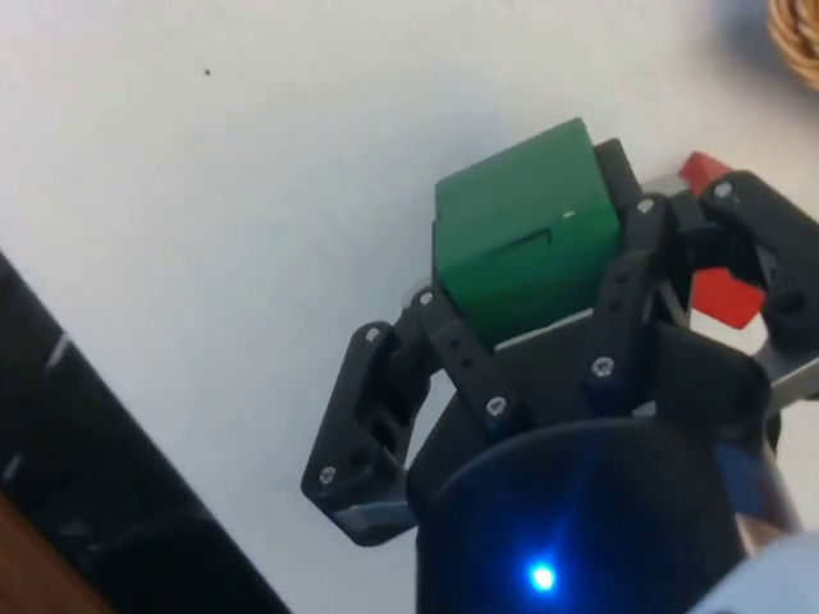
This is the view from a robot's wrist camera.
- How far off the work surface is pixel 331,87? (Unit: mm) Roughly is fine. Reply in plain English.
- Its height is 0 mm.
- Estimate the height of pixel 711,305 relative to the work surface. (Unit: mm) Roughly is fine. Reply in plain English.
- It's 49 mm up.
